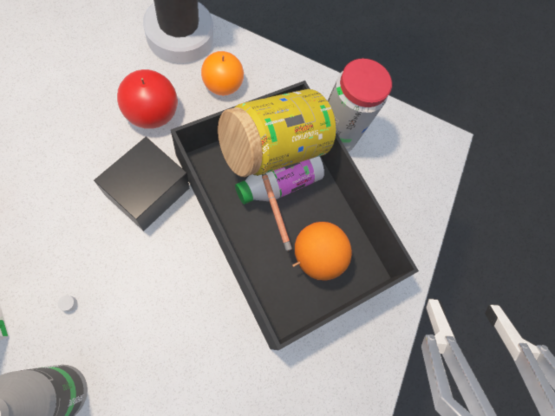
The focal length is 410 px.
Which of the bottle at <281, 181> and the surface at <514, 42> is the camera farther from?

the surface at <514, 42>

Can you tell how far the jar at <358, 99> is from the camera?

48.6 centimetres

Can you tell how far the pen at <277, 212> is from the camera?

52.0 centimetres

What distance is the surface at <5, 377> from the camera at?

36.4 centimetres

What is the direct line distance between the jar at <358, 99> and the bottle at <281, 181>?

14.3 centimetres

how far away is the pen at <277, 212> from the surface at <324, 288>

12.7 centimetres

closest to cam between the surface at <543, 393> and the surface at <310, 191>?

the surface at <543, 393>

